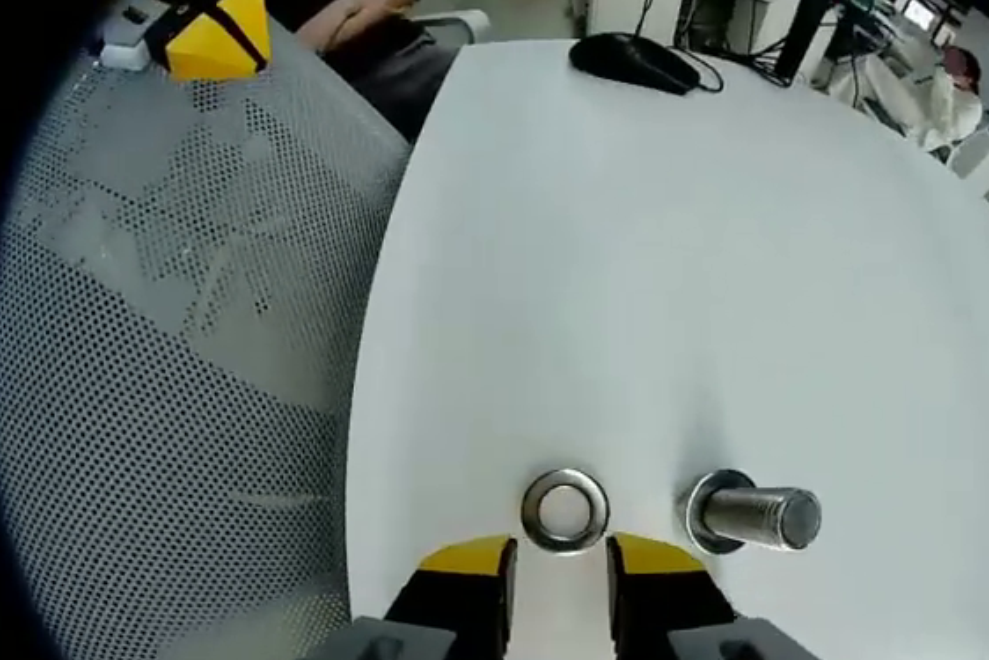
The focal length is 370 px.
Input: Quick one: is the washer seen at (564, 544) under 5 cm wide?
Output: yes
